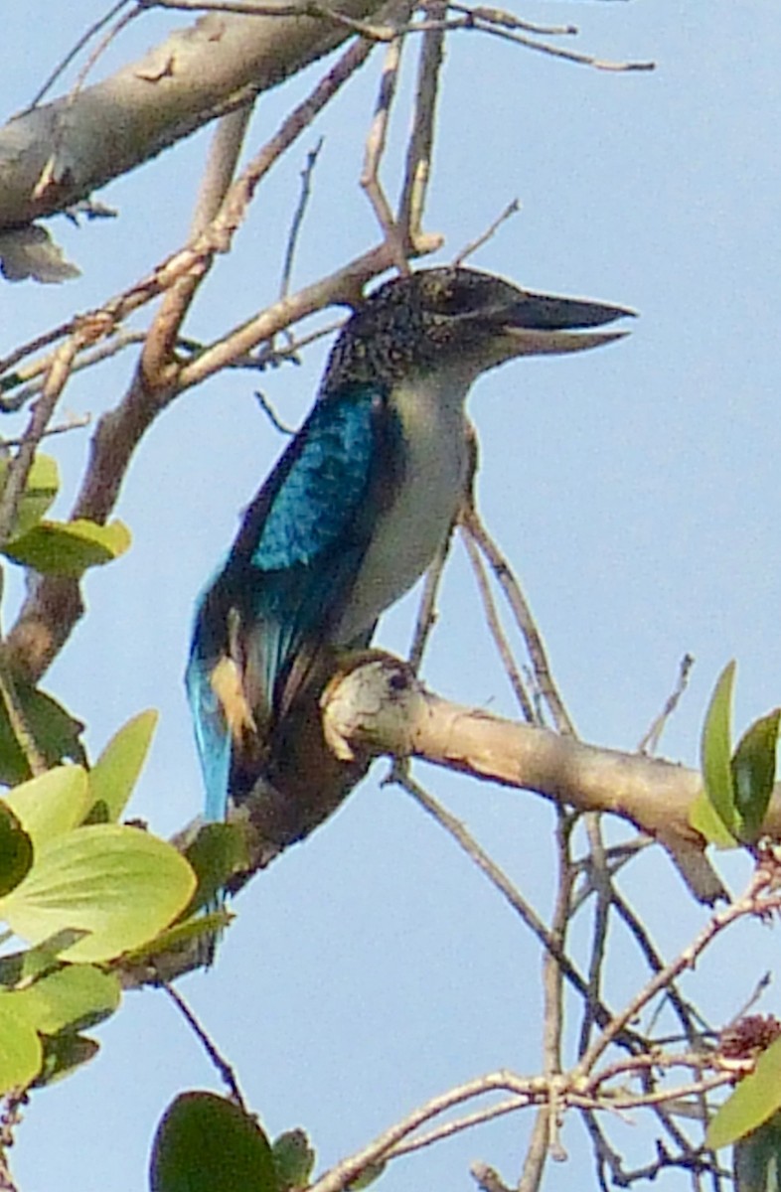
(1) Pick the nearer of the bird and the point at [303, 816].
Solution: point at [303, 816]
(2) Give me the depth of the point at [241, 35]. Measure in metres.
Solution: 0.799
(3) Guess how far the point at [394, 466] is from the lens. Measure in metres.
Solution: 1.141
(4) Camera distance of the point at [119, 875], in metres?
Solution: 0.679
